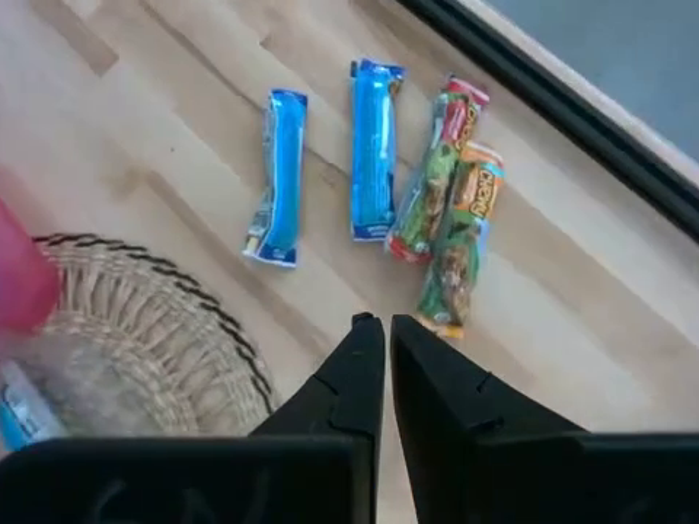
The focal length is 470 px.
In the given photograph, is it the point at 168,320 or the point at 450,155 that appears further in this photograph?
the point at 168,320

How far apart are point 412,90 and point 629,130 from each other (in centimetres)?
15.1

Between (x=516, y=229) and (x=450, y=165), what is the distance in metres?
0.065

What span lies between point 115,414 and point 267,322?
0.131 meters

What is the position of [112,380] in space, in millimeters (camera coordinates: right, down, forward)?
(-176, 88, 352)

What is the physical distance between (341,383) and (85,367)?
0.352 metres

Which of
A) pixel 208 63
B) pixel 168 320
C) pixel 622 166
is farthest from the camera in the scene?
pixel 208 63

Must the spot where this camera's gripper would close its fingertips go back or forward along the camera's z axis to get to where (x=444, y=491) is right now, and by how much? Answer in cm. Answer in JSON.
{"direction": "back", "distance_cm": 3.9}

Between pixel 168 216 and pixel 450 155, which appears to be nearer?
pixel 450 155

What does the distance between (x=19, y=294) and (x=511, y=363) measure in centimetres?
34.0

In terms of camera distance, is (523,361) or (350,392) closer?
(350,392)

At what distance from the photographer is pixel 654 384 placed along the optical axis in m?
0.303

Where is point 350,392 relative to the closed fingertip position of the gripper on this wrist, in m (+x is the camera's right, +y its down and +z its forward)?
(-0.010, 0.001, -0.040)

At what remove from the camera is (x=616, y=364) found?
30.9 cm

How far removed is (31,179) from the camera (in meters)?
0.390

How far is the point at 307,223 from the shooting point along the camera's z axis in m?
0.352

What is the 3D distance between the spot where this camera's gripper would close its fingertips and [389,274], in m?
0.230

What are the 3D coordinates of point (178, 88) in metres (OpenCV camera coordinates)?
(-0.139, -0.142, 0.384)

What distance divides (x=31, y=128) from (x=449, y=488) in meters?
0.459

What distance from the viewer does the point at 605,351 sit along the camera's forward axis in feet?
1.020

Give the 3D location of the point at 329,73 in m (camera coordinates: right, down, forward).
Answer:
(-0.015, -0.147, 0.367)

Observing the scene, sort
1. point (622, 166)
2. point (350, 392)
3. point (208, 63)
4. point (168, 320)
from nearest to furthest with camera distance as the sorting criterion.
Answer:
point (350, 392), point (622, 166), point (168, 320), point (208, 63)

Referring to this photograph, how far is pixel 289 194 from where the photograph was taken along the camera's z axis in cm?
33.5

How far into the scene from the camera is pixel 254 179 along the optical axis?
0.363 m

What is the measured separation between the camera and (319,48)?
37.1 cm

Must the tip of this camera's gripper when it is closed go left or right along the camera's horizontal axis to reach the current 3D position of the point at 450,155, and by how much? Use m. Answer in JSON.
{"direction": "right", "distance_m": 0.058}

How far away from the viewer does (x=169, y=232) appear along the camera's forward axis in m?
0.366
